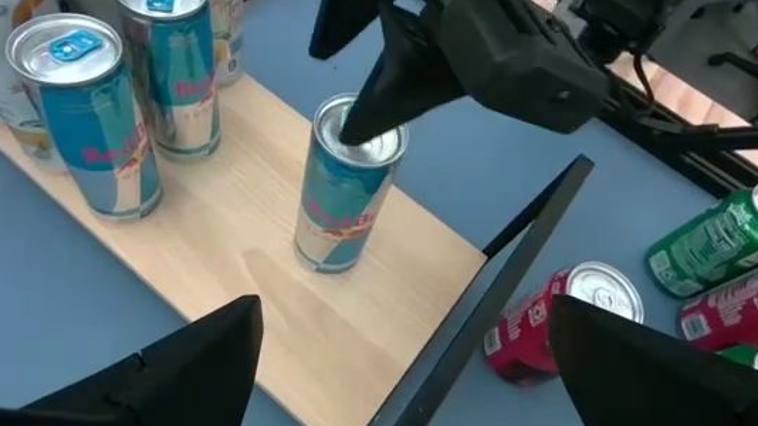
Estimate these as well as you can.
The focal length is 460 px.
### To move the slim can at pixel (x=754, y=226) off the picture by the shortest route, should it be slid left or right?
Right

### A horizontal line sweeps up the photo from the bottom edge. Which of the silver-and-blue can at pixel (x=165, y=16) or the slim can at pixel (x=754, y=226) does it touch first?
The slim can

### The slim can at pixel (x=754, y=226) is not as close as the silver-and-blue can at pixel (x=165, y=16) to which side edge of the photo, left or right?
Left

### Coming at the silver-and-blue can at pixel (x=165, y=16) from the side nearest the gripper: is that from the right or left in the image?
Right

